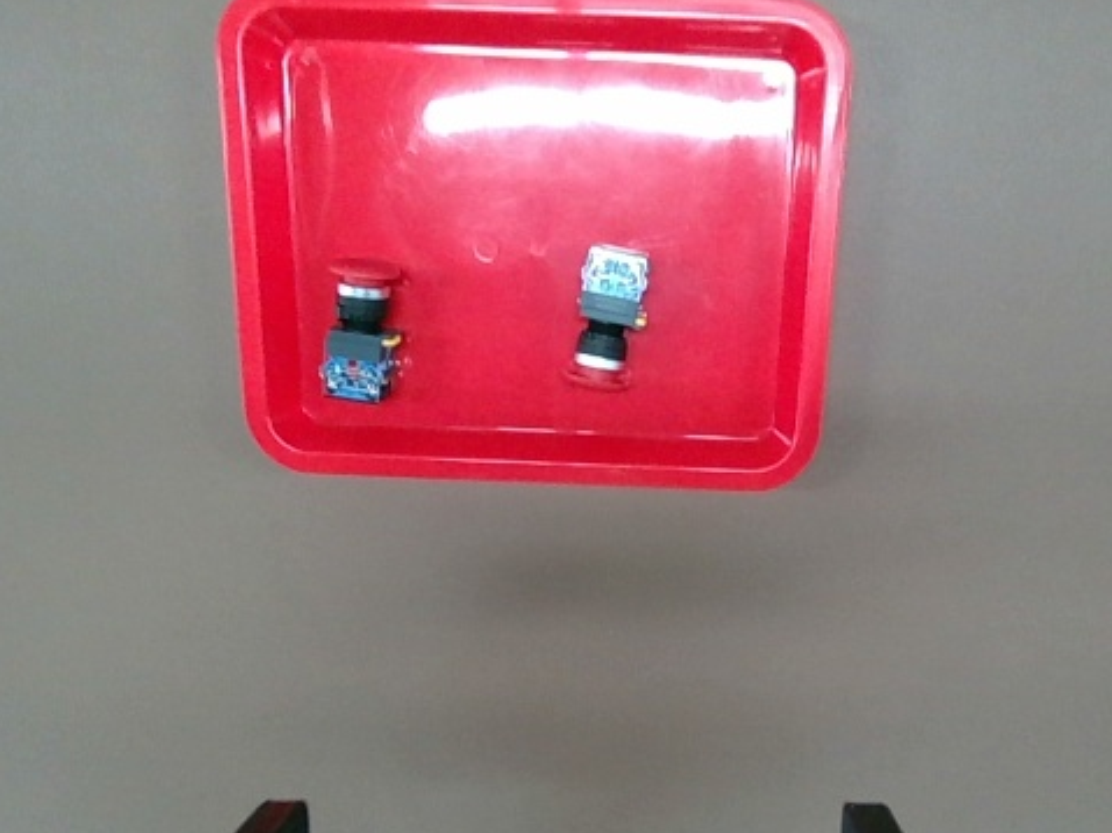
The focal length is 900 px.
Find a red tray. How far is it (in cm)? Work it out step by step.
Location: (459, 133)
Endpoints: (234, 224), (834, 244)
Size in the image = sqrt((834 - 234)**2 + (244 - 224)**2) = 600 px
Actual size ~ 32.9 cm
Depth = focal length * actual size / size in the image = 900 * 32.9 / 600 = 49.4 cm
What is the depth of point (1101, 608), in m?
0.576
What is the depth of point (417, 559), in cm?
57.3
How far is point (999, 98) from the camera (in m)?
0.497
